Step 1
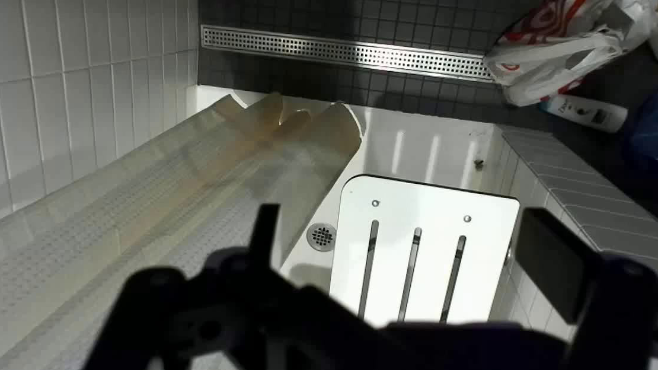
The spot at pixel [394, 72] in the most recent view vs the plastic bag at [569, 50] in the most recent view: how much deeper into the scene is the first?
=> around 373 mm
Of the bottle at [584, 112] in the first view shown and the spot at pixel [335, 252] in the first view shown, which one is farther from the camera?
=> the bottle at [584, 112] in the first view shown
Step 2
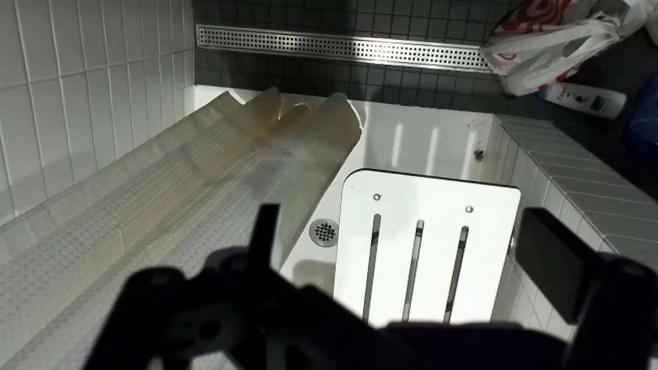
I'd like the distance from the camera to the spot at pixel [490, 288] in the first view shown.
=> around 932 mm
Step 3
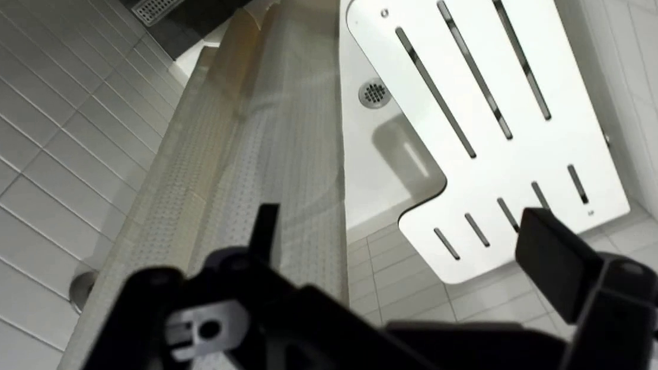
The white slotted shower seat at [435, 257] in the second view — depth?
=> around 943 mm
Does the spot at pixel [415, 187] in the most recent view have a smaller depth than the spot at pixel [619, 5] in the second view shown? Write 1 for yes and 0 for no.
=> 0
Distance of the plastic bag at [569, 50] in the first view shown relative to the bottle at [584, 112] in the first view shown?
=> around 343 mm
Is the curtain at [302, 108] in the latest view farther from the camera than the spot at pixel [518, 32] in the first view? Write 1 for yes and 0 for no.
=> 0
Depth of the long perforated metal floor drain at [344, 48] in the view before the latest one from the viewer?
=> around 1252 mm
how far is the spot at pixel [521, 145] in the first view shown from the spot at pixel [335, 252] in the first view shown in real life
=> around 531 mm
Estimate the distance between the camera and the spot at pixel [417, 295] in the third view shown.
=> around 1458 mm
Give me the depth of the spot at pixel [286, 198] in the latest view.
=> around 411 mm
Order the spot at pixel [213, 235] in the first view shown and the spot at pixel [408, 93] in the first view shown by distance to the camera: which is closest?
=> the spot at pixel [213, 235] in the first view shown
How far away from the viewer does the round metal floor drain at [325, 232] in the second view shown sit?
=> around 1561 mm
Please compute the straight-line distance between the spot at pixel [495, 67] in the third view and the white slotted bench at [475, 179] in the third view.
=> around 296 mm
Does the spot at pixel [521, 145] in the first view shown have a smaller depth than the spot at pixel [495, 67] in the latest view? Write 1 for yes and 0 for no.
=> 0
